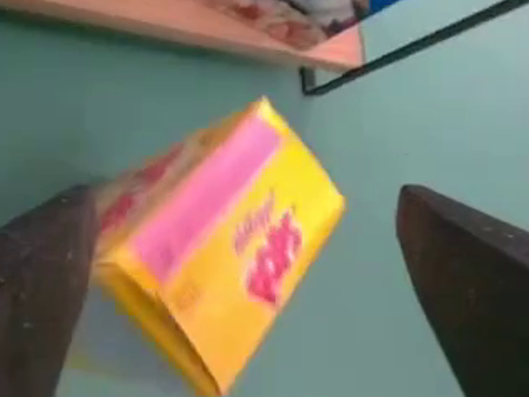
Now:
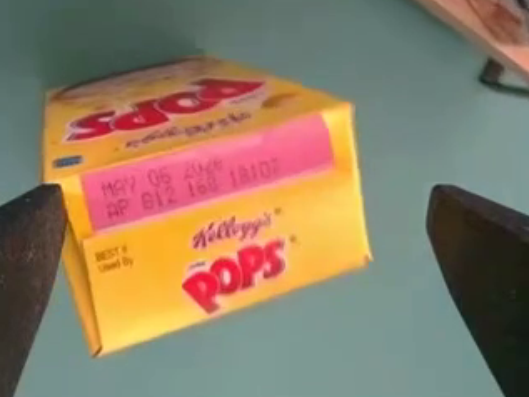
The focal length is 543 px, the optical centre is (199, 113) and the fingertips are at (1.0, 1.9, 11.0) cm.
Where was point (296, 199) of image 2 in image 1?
[277, 173]
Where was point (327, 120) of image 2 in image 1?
[258, 115]
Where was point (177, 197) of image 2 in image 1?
[205, 219]
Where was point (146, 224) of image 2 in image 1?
[196, 254]
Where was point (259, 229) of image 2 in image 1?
[270, 210]
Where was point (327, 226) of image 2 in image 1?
[307, 182]
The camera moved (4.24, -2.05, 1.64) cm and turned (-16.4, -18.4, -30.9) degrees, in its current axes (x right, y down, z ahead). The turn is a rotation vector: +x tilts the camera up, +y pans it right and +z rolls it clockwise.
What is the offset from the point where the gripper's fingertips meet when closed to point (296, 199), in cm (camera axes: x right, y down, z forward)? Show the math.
In image 1: (277, 173)
Lens distortion: small
With the camera's turn undone = (277, 173) rotated by (16.4, 18.4, 30.9) degrees = (457, 106)
Disparity in x = 457 - 296 = 161 px
Pixels from centre = 457 - 199 = 258 px
Depth = (focal length * move right - pixels from centre * move ahead) / disparity = (543 * 4.24 - 258 * 1.64) / 161 = (2302.32 - 423.12) / 161 = 1879.2 / 161 = 11.7 cm
Right of the camera = (x - centre x) * depth / focal length = (296 - 199) * 11.7 / 543 = 2.1 cm
Down from the camera = (y - centre y) * depth / focal length = (199 - 113) * 11.7 / 543 = 1.9 cm
From the fingertips = (right, down, depth) - fingertips = (2.1, 1.9, 11.7) - (1.0, 1.9, 11.0) = (1.1, 0.0, 0.7) cm
Would closing now pinch that exact spot? maybe
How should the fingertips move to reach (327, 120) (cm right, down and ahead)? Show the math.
In image 1: (258, 115)
Lens distortion: small
With the camera's turn undone = (258, 115) rotated by (16.4, 18.4, 30.9) degrees = (478, 40)
Disparity in x = 478 - 327 = 151 px
Pixels from centre = 478 - 199 = 279 px
Depth = (focal length * move right - pixels from centre * move ahead) / disparity = (543 * 4.24 - 279 * 1.64) / 151 = (2302.32 - 457.56) / 151 = 1844.76 / 151 = 12.2 cm
Right of the camera = (x - centre x) * depth / focal length = (327 - 199) * 12.2 / 543 = 2.9 cm
Down from the camera = (y - centre y) * depth / focal length = (120 - 113) * 12.2 / 543 = 0.2 cm
From the fingertips = (right, down, depth) - fingertips = (2.9, 0.2, 12.2) - (1.0, 1.9, 11.0) = (1.9, -1.7, 1.2) cm
Would closing now pinch that exact spot? no
